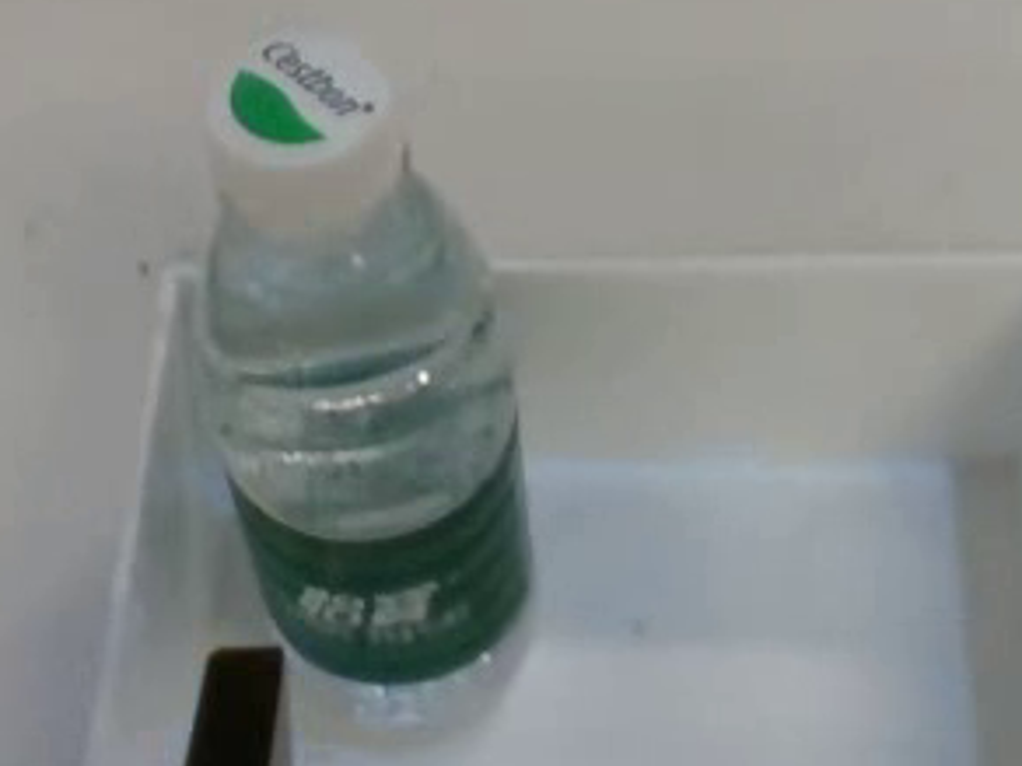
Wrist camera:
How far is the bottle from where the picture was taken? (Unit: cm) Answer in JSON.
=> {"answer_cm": 36.9}
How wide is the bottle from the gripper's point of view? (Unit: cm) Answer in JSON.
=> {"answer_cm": 5.5}
